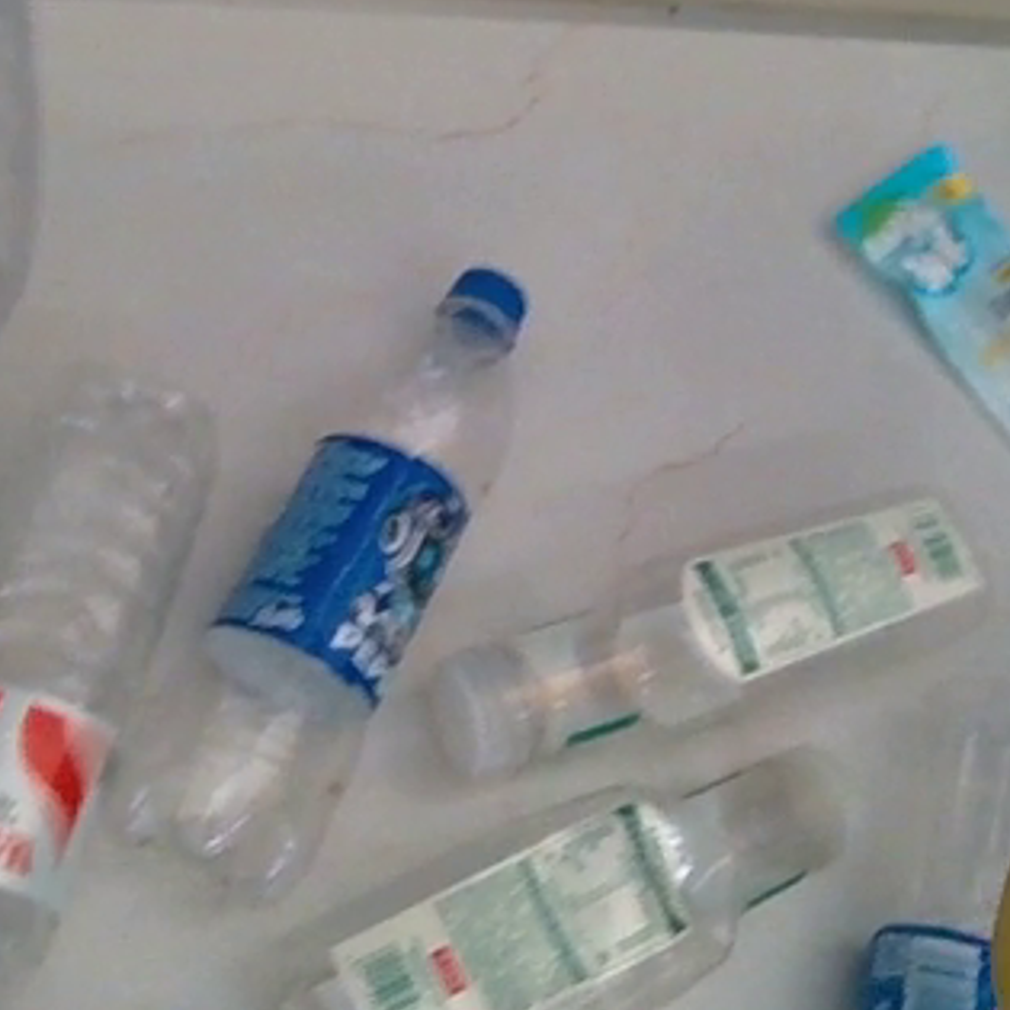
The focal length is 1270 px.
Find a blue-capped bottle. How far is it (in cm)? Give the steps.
Position in the image: (312, 633)
Edges: (267, 535), (424, 609)
Span in the image = sqrt((424 - 267)^2 + (609 - 535)^2) = 174 px
Physical span: about 5.4 cm
Depth = focal length * physical span / span in the image = 1270 * 5.4 / 174 = 39.4 cm
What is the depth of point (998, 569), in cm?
53.7
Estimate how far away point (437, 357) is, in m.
0.458
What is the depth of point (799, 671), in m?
0.427
